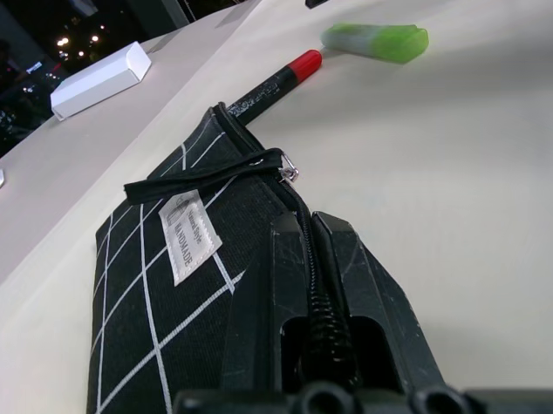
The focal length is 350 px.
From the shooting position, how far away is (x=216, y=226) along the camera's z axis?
146 mm

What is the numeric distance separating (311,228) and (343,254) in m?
0.029

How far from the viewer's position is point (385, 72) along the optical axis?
25.1 centimetres

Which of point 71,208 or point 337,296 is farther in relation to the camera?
point 71,208

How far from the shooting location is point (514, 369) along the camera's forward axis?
9.9cm

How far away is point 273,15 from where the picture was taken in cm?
52.3

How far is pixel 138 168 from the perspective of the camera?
0.319m

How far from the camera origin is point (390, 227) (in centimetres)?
15.3

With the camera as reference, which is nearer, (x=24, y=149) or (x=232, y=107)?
(x=232, y=107)

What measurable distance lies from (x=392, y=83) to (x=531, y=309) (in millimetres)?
176

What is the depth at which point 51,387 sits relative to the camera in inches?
6.66

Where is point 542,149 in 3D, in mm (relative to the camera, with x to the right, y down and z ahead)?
(118, -26, 150)

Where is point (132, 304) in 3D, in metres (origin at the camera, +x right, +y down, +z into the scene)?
(-0.065, 0.044, 0.153)

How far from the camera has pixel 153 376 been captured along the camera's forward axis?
0.124 metres

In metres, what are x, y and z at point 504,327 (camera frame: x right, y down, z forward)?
(0.073, 0.039, 0.108)

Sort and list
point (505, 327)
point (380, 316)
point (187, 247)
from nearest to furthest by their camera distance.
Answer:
point (380, 316), point (505, 327), point (187, 247)

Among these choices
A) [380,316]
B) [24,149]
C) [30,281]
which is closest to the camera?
[380,316]

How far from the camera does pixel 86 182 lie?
0.354 meters

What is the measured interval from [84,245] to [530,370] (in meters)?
0.274

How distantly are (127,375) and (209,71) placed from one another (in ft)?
1.291

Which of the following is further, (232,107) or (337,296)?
(232,107)

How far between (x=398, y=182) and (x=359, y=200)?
0.021 meters

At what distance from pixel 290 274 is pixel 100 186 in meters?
0.313
